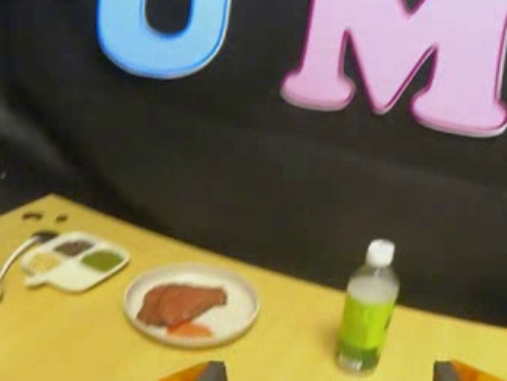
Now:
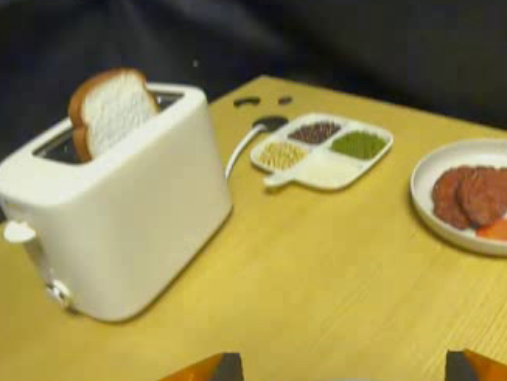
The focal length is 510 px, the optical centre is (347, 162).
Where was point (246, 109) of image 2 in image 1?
[30, 222]
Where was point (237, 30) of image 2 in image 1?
[36, 151]
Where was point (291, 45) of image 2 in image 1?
[75, 171]
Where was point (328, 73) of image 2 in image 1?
[100, 198]
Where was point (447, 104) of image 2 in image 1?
[183, 232]
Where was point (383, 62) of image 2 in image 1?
[135, 193]
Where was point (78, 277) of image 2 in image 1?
out of view
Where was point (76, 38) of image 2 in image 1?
out of view
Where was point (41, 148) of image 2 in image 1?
out of view
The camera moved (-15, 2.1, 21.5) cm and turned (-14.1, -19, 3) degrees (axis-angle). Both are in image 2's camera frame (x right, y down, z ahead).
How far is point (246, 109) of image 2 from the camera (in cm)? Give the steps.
Match in image 1: (30, 222)
Lens distortion: too large to triangulate
Estimated depth ≈ 82.2 cm
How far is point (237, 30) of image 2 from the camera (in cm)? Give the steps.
Match in image 1: (36, 151)
Lens distortion: too large to triangulate
Estimated depth ≈ 95.2 cm
